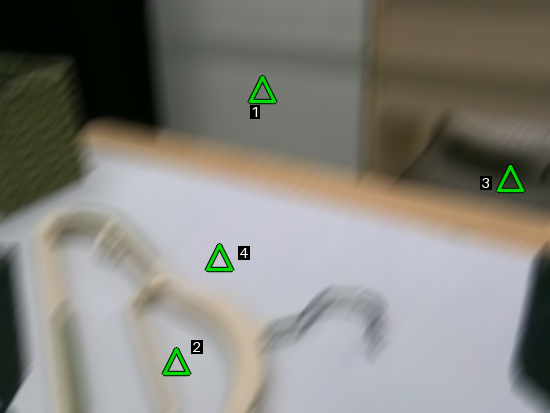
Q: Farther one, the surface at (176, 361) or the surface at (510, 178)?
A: the surface at (510, 178)
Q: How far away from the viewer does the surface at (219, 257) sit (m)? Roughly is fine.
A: Approximately 0.44 m.
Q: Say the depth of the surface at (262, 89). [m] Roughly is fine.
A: Roughly 1.75 m from the viewpoint.
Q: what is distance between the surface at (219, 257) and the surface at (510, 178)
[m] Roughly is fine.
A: My estimate is 1.64 m.
